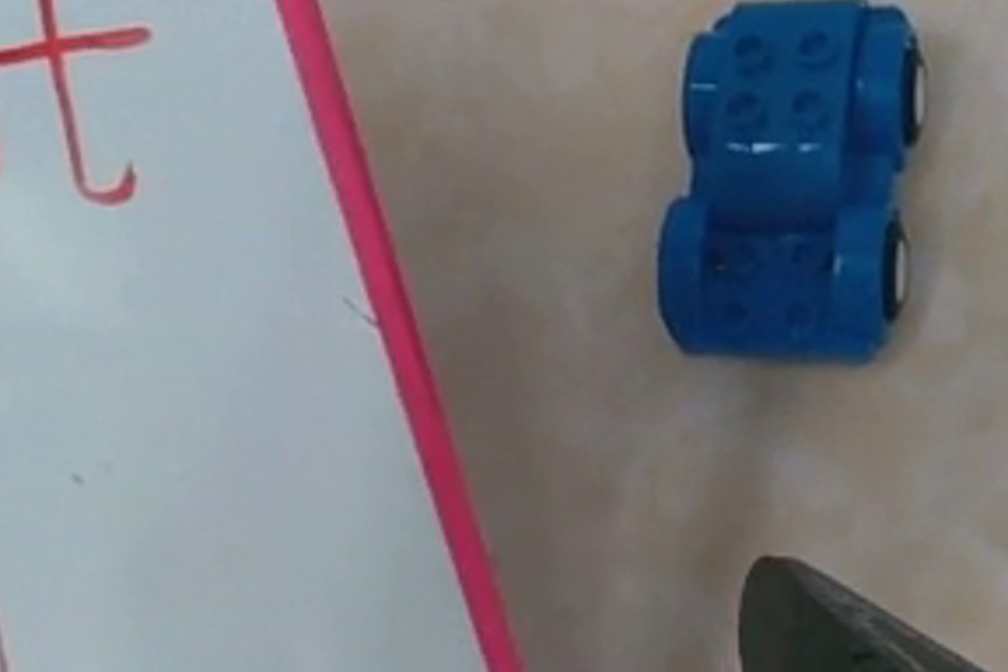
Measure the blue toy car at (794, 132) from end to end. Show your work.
Real size ≈ 9.0 cm
Opposite edges: (776, 355), (805, 3)
Size in the image = √((805 − 776)² + (355 − 3)²) = 353 px
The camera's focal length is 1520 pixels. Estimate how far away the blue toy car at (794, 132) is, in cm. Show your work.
Distance from the camera = focal length × real size / size in the image = 1520 × 9.0 / 353 = 38.8 cm
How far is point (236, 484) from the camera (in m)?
0.31
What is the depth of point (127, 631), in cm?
34.6
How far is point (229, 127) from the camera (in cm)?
27.2
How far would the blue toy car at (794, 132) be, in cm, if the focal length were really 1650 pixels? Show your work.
Distance from the camera = focal length × real size / size in the image = 1650 × 9.0 / 353 = 42.1 cm
